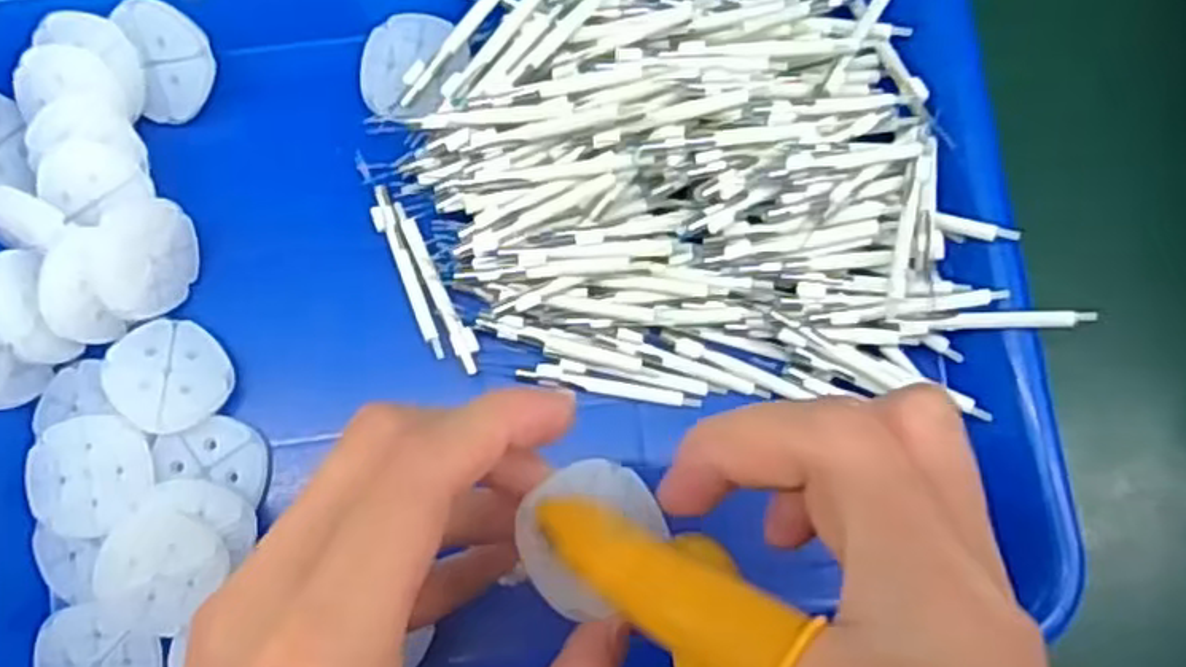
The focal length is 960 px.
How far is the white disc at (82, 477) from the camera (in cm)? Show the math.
Opposite edges: (24, 477), (156, 478)
Real size ≈ 3.9 cm
Size in pixels = √((156 − 24)² + (478 − 477)²) = 132 px
Depth = focal length × real size / size in pixels = 960 × 3.9 / 132 = 28.4 cm
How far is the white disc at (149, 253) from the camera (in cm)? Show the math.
Opposite edges: (142, 198), (141, 322)
Real size ≈ 3.7 cm
Size in pixels = √((142 − 141)² + (322 − 198)²) = 124 px
Depth = focal length × real size / size in pixels = 960 × 3.7 / 124 = 28.6 cm
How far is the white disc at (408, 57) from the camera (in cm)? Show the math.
Opposite edges: (440, 17), (371, 114)
Real size ≈ 3.9 cm
Size in pixels = √((440 − 371)² + (114 − 17)²) = 119 px
Depth = focal length × real size / size in pixels = 960 × 3.9 / 119 = 31.5 cm
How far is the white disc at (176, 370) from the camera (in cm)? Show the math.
Opposite edges: (100, 376), (236, 376)
Real size ≈ 4.1 cm
Size in pixels = 236 − 100 = 136 px
Depth = focal length × real size / size in pixels = 960 × 4.1 / 136 = 28.9 cm
